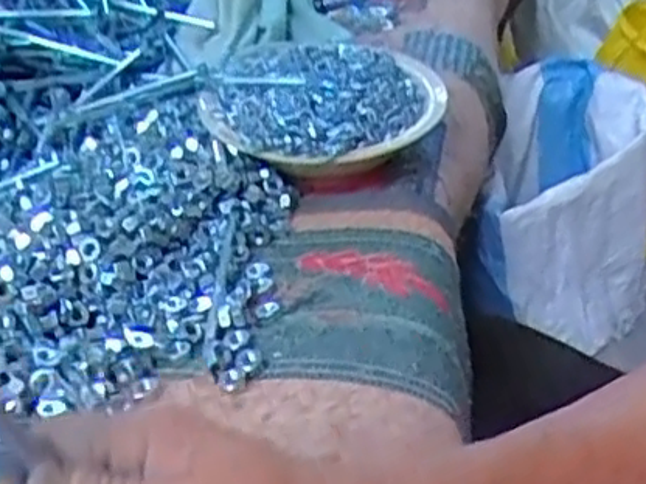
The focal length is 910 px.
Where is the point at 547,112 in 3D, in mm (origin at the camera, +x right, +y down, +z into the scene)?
(244, -141, 976)

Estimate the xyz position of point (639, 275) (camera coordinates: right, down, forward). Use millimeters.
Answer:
(296, 31, 840)

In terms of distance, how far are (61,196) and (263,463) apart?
0.301 m

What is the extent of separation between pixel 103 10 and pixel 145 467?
478 mm

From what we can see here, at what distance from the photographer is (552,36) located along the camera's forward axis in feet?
4.266

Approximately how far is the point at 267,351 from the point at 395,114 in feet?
0.720

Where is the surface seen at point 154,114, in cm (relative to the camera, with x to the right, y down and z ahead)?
(-12.1, -9.2, 65.3)

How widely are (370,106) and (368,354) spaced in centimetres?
21.8

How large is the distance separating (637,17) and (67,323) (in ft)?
3.025

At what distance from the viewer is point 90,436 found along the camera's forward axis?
301mm

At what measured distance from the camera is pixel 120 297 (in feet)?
1.650

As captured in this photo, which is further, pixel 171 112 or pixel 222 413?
pixel 171 112

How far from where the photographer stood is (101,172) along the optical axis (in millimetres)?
558

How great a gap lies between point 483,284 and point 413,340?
0.296 metres

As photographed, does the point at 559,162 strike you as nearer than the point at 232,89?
No

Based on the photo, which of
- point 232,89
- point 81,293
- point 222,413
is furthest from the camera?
point 232,89

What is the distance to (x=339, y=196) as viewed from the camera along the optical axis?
610 millimetres

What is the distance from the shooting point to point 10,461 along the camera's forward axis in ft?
1.320

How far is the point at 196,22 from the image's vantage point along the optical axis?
0.723 m

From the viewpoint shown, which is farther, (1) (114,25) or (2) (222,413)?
(1) (114,25)

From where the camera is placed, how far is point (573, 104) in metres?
0.988

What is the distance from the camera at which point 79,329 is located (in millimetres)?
484

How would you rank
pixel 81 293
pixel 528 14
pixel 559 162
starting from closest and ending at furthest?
pixel 81 293, pixel 559 162, pixel 528 14
